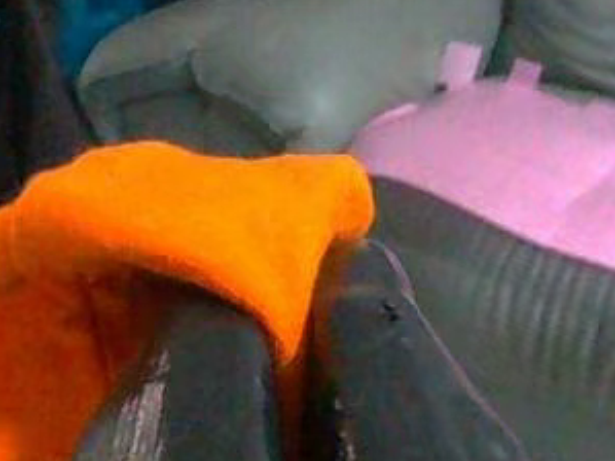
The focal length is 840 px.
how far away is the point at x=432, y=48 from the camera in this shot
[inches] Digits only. 48.2
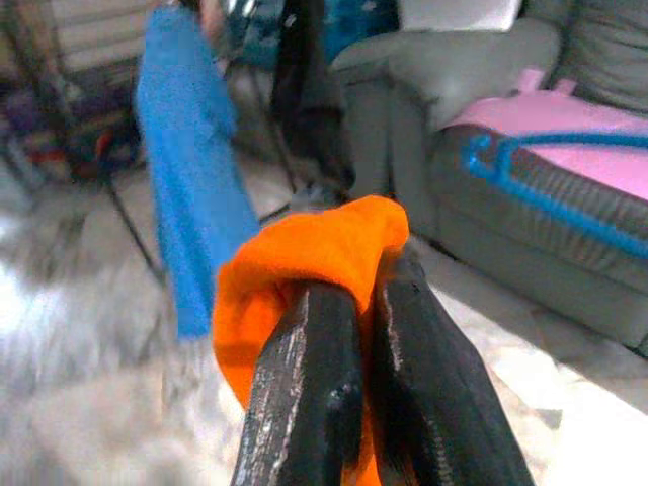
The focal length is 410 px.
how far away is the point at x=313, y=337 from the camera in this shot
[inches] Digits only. 2.4
